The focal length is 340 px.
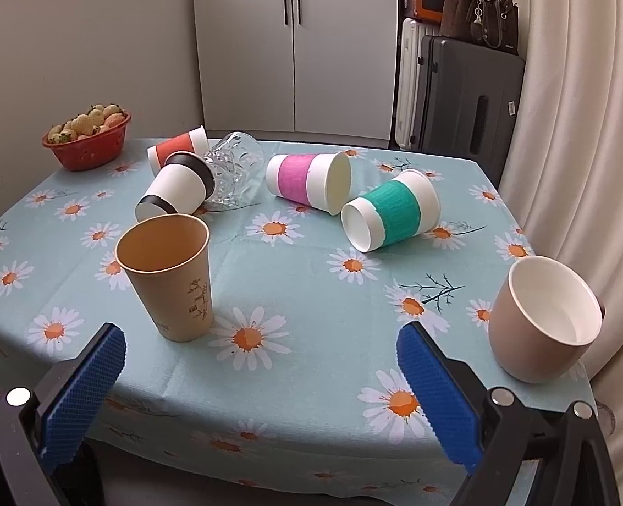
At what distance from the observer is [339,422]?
0.22 meters

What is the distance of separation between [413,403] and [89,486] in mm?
602

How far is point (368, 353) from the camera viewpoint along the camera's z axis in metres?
0.27

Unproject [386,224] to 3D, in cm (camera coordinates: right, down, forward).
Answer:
(7.6, -2.8, 33.4)

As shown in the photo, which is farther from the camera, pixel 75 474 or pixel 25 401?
pixel 75 474

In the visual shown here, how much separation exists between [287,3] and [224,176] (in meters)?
1.39

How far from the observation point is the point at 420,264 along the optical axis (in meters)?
0.35

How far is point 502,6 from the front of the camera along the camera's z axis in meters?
0.84

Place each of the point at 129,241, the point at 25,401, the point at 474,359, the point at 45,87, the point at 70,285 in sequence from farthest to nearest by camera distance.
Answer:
the point at 45,87, the point at 70,285, the point at 474,359, the point at 129,241, the point at 25,401

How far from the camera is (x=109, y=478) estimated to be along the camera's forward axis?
45.5 cm

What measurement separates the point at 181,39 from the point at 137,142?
43.00 inches

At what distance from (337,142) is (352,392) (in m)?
1.65

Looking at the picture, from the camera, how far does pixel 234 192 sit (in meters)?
0.42

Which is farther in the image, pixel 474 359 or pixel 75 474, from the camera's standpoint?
pixel 75 474

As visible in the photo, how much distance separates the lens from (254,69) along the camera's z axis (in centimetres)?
150.7

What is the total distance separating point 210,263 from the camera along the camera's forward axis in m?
0.34

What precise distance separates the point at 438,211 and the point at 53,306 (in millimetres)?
420

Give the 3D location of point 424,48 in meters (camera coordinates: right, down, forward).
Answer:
(0.478, -0.782, 1.102)

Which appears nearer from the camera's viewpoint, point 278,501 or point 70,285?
point 70,285

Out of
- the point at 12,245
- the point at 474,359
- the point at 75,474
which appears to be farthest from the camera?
the point at 75,474

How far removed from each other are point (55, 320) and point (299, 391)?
24.0cm

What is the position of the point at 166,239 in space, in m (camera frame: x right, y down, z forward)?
(-0.116, -0.010, 0.254)

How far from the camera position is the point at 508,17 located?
2.829 ft
